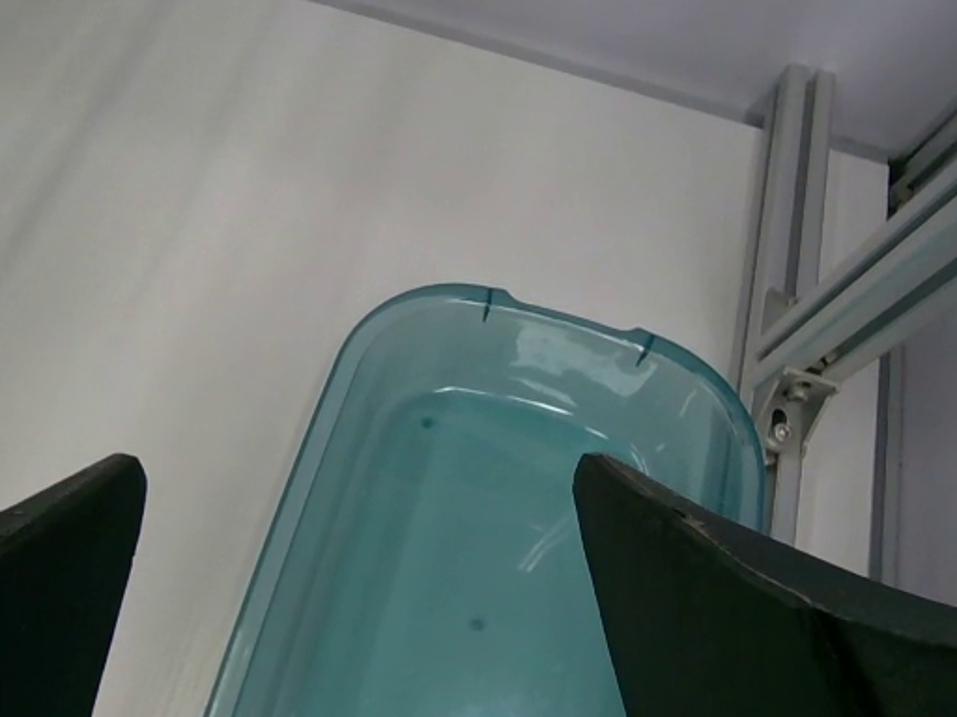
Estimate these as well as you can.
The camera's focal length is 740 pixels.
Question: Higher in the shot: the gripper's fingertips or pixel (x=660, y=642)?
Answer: The gripper's fingertips are higher in the shot.

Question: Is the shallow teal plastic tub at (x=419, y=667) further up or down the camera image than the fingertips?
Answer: The shallow teal plastic tub at (x=419, y=667) is further down in the camera image.

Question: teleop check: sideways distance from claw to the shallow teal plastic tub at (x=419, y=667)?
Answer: 3.0 centimeters right, roughly.

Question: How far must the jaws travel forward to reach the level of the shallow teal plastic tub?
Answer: I'd say 6.4 centimeters.

